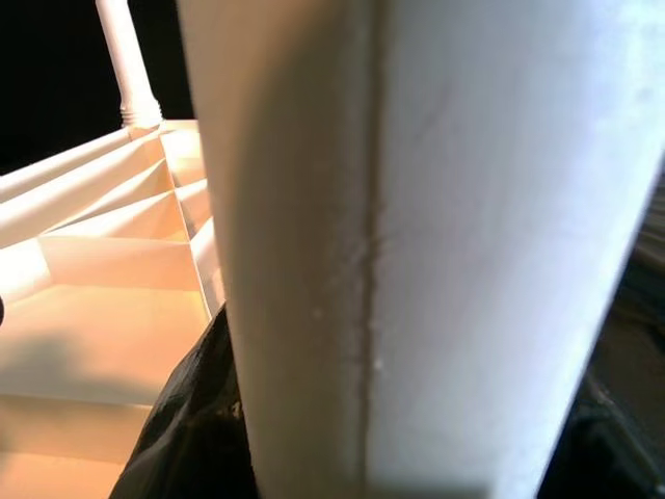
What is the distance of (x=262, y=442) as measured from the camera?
0.060 metres

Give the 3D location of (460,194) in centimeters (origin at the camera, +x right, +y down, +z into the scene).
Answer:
(1.4, -0.5, 4.5)

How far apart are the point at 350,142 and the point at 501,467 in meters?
0.046

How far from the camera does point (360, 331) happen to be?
0.053 meters

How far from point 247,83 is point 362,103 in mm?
13

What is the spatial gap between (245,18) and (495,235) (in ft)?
0.117

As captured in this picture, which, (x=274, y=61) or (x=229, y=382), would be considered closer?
(x=274, y=61)

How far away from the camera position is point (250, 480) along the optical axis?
0.205 feet

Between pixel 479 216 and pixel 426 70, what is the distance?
1.7cm

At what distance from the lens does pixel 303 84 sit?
0.044 meters

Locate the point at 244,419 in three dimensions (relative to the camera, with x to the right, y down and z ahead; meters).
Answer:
(-0.013, 0.026, 0.061)

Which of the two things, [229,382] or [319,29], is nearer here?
[319,29]

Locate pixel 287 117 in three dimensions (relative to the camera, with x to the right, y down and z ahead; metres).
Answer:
(-0.005, -0.014, 0.045)

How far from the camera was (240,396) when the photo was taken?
6.2 cm

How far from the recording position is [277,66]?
0.044 metres

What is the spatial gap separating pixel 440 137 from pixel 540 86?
1.1 centimetres

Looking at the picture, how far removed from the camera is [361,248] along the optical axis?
49 millimetres

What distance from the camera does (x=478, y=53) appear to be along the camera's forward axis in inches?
1.59

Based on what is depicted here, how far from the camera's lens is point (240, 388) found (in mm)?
62

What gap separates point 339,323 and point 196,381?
0.087ft
